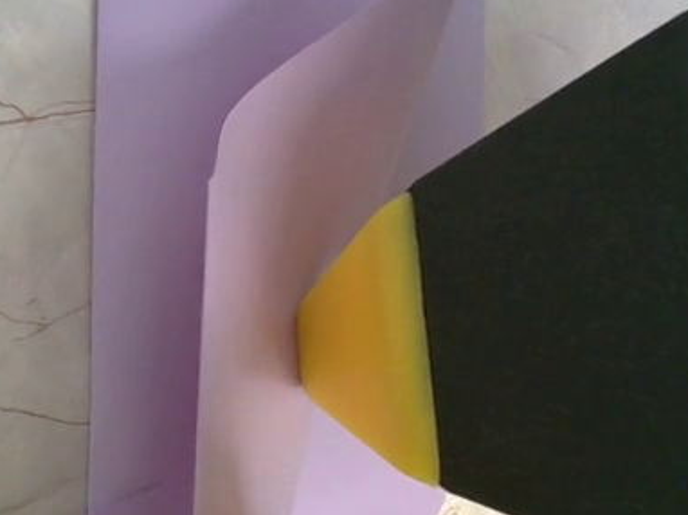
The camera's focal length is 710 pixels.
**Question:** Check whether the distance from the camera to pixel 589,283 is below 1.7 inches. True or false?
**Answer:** false

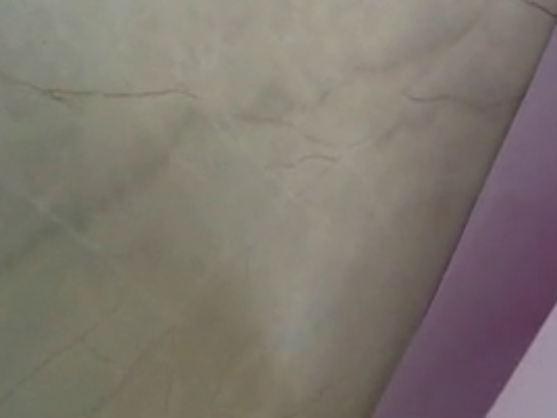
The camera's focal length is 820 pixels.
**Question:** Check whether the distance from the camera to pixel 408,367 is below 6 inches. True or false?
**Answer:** true

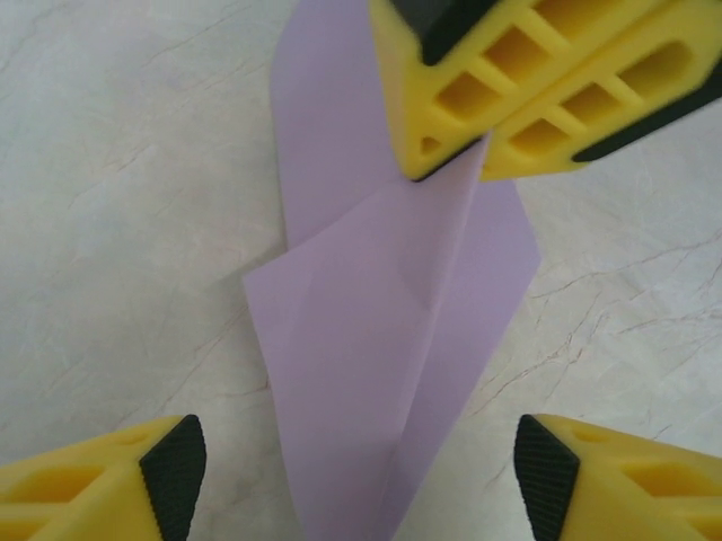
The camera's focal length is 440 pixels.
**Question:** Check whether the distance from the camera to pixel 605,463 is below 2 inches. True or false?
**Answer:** false

